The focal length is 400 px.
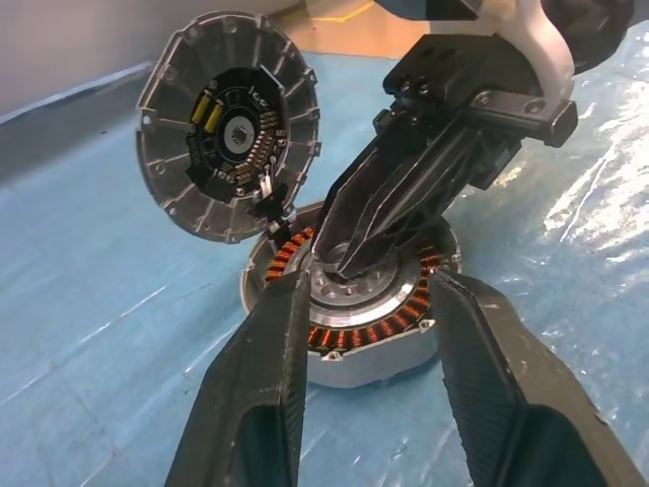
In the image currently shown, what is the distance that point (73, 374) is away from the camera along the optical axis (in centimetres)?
19.5

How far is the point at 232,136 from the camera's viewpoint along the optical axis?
0.552 ft

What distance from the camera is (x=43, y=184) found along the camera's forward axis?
0.368 m

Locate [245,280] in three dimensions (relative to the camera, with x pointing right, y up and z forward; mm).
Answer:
(-36, -14, 174)

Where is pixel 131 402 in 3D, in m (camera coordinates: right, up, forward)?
(-0.088, -0.069, 0.177)

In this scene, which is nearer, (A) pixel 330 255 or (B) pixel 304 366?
(B) pixel 304 366

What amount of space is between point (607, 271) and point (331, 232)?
0.125 meters

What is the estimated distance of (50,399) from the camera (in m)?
0.187

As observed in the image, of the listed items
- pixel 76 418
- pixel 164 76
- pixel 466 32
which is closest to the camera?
pixel 164 76

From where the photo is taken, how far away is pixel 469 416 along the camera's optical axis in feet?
0.241

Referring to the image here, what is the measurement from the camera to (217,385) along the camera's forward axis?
62mm

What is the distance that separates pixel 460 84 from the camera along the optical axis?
0.143m

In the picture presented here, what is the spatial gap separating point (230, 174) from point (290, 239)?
44 millimetres

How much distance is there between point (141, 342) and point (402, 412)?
0.134 metres

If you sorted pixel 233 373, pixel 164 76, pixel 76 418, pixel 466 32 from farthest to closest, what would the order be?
1. pixel 76 418
2. pixel 466 32
3. pixel 164 76
4. pixel 233 373

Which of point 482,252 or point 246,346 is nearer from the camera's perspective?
point 246,346

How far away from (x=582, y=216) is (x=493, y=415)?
0.589ft

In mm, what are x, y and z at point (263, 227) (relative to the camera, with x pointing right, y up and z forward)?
(-30, 10, 187)

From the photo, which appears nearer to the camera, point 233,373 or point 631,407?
point 233,373

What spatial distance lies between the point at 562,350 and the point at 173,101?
0.174 m

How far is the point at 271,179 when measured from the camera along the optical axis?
0.612 feet

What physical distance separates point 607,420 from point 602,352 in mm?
27

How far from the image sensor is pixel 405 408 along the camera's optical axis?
151 mm
